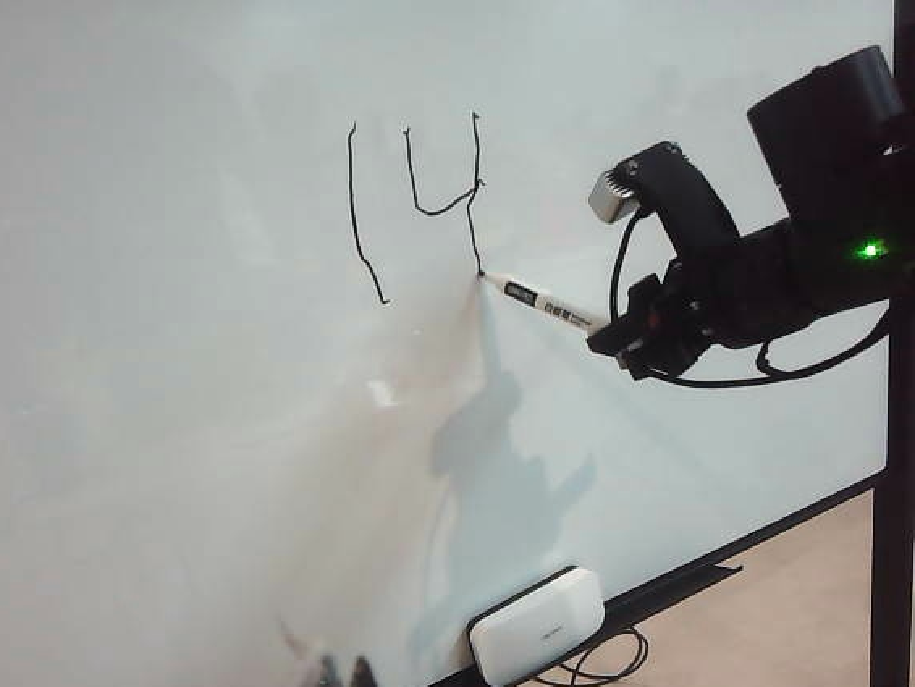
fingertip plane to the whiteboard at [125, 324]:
36 centimetres
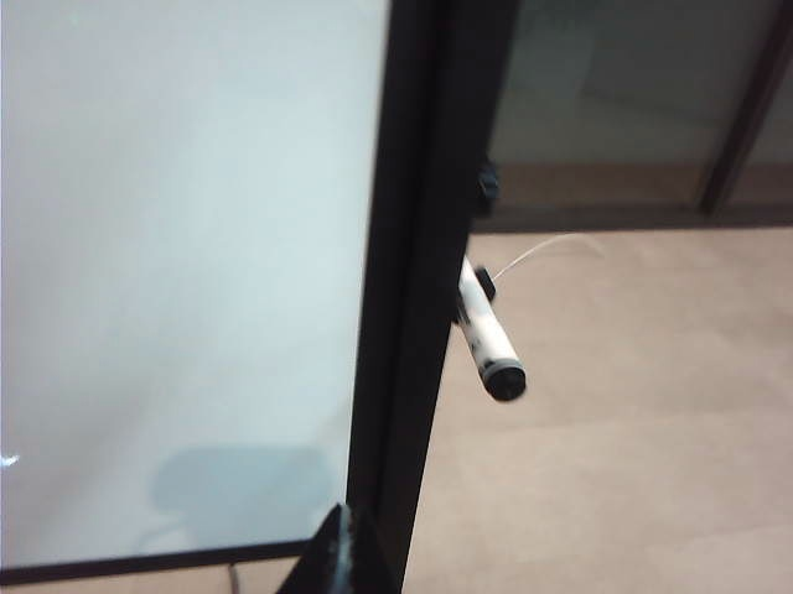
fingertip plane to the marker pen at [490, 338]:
11 centimetres
